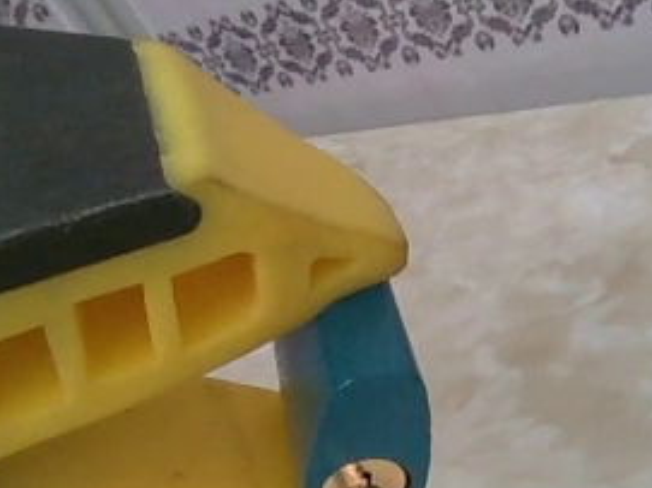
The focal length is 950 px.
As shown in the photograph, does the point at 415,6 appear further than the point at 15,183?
Yes

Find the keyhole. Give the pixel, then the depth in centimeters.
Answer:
(371, 484), 11.1 centimeters

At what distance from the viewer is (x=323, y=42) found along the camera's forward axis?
706mm

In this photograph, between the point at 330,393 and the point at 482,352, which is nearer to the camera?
the point at 330,393

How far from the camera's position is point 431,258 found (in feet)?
1.822

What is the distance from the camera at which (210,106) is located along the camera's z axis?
0.108 metres

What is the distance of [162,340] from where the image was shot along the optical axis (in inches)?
3.87

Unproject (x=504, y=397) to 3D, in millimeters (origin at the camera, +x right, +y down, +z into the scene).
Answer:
(84, 73, 443)

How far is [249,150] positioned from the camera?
0.105 m

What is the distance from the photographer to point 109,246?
88 mm

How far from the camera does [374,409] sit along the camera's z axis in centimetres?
10.5

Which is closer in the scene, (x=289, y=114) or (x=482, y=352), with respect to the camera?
(x=482, y=352)

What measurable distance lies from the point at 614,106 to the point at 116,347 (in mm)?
531

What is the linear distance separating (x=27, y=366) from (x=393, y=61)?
0.612m

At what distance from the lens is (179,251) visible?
94 mm

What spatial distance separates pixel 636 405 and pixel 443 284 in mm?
152

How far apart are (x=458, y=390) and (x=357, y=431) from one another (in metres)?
0.364

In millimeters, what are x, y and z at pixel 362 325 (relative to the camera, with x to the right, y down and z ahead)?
(4, 10, 110)
